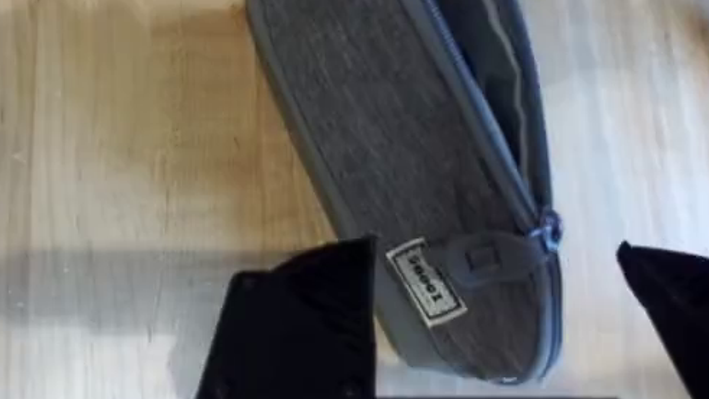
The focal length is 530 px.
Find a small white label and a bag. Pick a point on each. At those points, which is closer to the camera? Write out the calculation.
Small white label: at (439, 305), depth ≈ 21.9 cm
Bag: at (389, 28), depth ≈ 18.8 cm
Depths: 18.8 < 21.9
Answer: bag
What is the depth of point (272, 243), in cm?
24.6
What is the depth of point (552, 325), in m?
0.197
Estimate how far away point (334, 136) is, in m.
0.228
